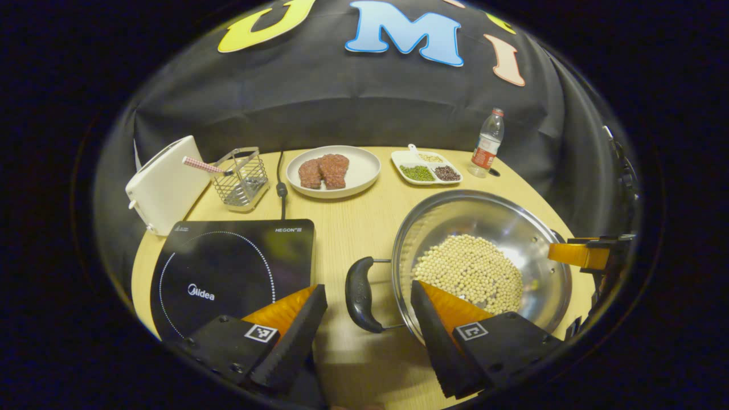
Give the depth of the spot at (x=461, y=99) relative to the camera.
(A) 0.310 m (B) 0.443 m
(B) 0.443 m
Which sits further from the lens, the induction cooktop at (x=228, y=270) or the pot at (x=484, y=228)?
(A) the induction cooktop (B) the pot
(B) the pot
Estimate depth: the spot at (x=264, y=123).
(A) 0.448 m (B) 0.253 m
(A) 0.448 m
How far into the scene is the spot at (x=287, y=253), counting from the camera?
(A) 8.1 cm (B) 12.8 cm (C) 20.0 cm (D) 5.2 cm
(C) 20.0 cm
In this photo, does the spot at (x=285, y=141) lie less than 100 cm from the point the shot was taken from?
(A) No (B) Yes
(B) Yes
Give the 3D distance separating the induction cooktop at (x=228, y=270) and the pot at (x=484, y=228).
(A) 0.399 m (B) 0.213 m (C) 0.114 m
(A) 0.399 m
